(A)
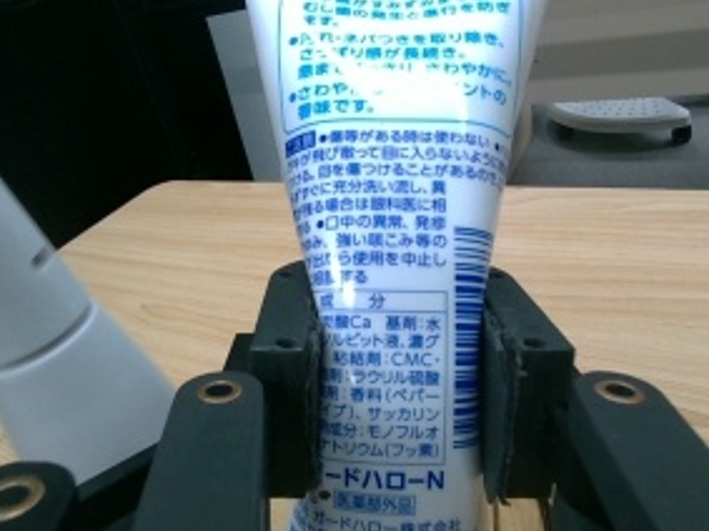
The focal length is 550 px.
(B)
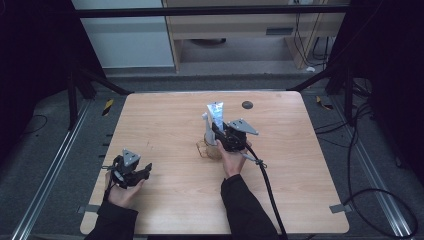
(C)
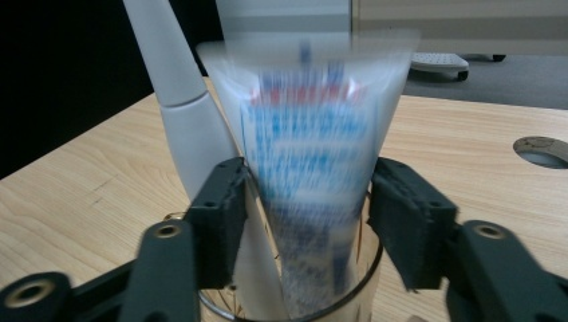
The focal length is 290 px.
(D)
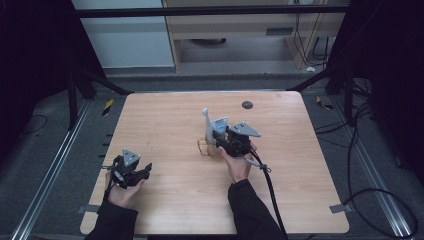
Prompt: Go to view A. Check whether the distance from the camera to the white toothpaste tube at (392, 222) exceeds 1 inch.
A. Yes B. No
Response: A

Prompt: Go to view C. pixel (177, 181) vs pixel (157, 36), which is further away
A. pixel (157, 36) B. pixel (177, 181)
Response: B

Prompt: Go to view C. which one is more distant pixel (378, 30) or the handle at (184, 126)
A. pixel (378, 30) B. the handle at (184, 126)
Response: A

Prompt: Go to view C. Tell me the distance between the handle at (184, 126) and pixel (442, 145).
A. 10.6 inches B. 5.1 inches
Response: A

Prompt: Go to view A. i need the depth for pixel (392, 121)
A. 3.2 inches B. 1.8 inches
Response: A

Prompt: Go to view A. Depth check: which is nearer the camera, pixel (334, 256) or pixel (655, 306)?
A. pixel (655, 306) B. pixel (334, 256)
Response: B

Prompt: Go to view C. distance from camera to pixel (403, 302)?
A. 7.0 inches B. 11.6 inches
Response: A

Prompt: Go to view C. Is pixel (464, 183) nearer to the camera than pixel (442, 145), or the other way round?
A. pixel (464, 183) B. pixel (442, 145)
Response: A

